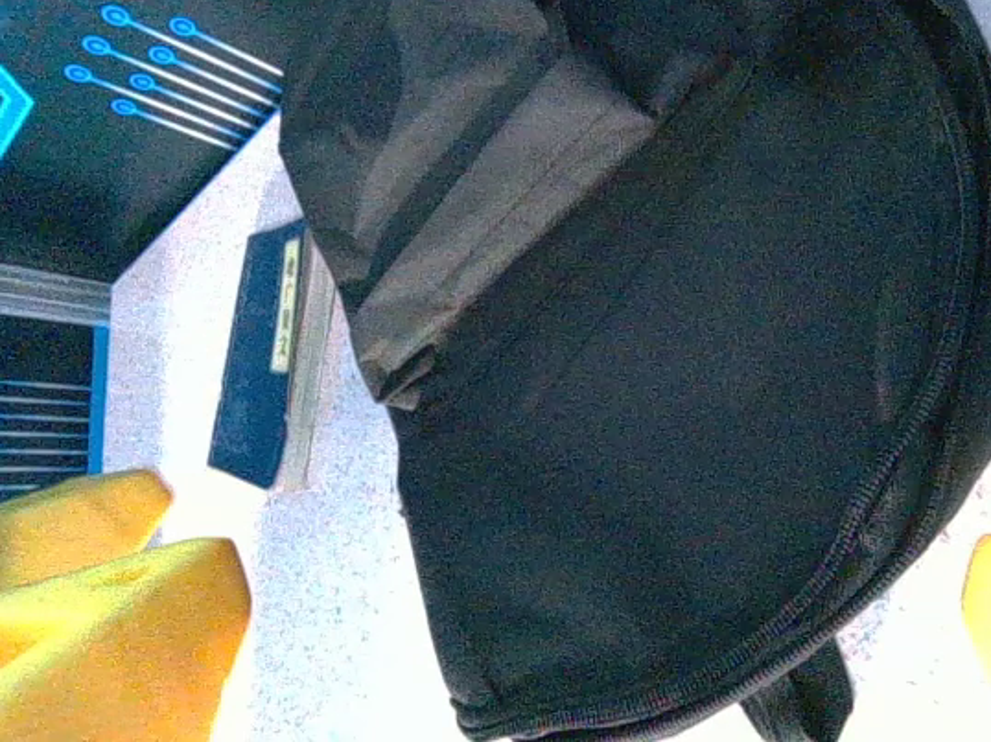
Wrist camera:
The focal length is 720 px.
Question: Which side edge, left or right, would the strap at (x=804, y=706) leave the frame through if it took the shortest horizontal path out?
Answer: right

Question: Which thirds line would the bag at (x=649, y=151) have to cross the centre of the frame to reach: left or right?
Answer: left

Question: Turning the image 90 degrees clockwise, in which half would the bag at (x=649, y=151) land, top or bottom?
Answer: bottom

